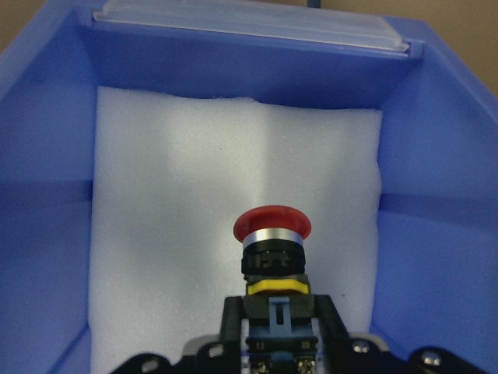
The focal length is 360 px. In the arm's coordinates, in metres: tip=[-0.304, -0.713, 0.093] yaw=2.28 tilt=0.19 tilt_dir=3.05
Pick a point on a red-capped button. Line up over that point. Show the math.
Red-capped button: at (268, 216)
Going straight down, the gripper lands at: (278, 319)
Error right in the picture ≈ -0.003 m
Error up in the picture ≈ 0.046 m
Picture right, in the arm's axes = (cos(yaw), sin(yaw)) = (cos(2.28), sin(2.28)) = (-0.651, 0.759)
Picture up, in the arm's axes = (-sin(yaw), cos(yaw)) = (-0.759, -0.651)
Move = error right · picture right + error up · picture up = -0.003 · (-0.651, 0.759) + 0.046 · (-0.759, -0.651) = (-0.033, -0.032) m
Goal = tip + move = (-0.304, -0.713) + (-0.033, -0.032) = (-0.337, -0.745) m
Length of the move = √((-0.033)² + (-0.032)²) = 0.046 m
Already lined up (within 0.02 m)? 0.046 ≥ 0.02, so no
